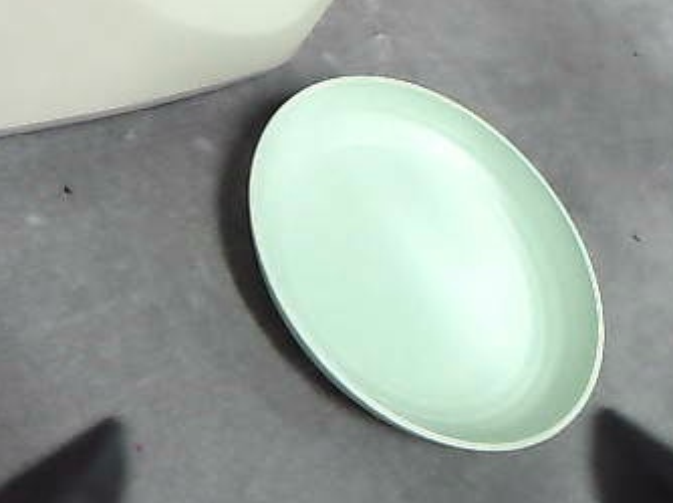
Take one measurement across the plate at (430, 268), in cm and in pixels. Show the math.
Real size ≈ 20.1 cm
Edge pixels: (274, 114), (576, 416)
Size in the image = √((576 - 274)² + (416 - 114)²) = 427 px
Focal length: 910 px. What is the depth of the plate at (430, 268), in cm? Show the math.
Depth = focal length · real size / size in the image = 910 · 20.1 / 427 = 42.8 cm
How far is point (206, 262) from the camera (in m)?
0.40
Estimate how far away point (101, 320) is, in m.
0.36
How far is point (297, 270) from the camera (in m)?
0.41
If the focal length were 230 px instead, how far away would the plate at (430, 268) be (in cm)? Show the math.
Depth = focal length · real size / size in the image = 230 · 20.1 / 427 = 10.8 cm
